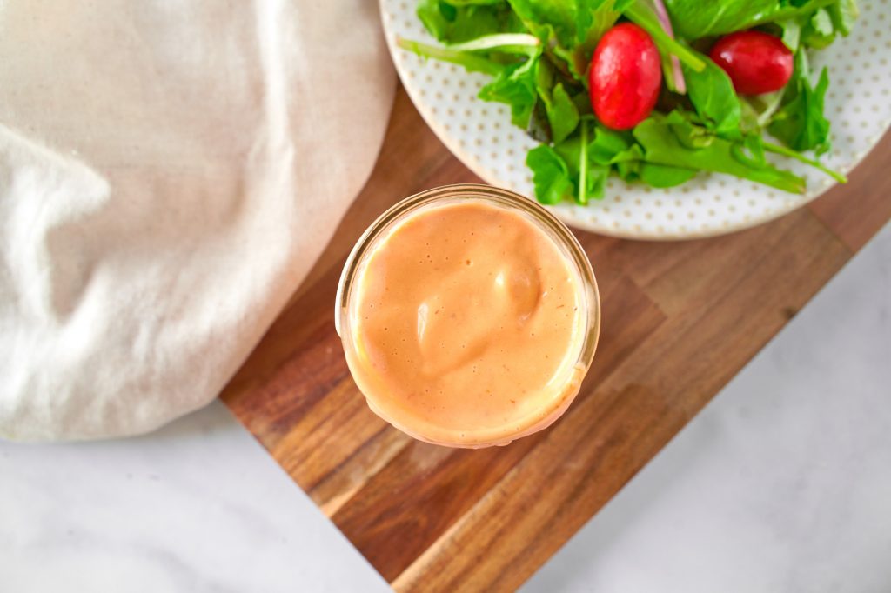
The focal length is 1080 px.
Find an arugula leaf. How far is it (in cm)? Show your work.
Location: (705, 154)
Edges: (635, 127), (803, 188)
Size in the image = √((803 - 635)² + (188 - 127)²) = 179 px
Actual size ≈ 5.4 cm
Depth = focal length × actual size / size in the image = 1080 × 5.4 / 179 = 32.6 cm
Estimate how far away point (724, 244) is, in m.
0.348
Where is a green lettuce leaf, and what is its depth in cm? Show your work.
Location: (803, 111)
Edges: (801, 150), (804, 52)
Size in the image = √((804 - 801)² + (150 - 52)²) = 98 px
Actual size ≈ 3.0 cm
Depth = focal length × actual size / size in the image = 1080 × 3.0 / 98 = 33.1 cm
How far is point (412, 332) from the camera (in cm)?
29.2
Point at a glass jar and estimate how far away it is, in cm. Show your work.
Location: (542, 225)
Edges: (378, 218), (565, 410)
Size in the image = √((565 - 378)² + (410 - 218)²) = 268 px
Actual size ≈ 7.5 cm
Depth = focal length × actual size / size in the image = 1080 × 7.5 / 268 = 30.2 cm
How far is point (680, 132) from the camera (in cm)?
32.9
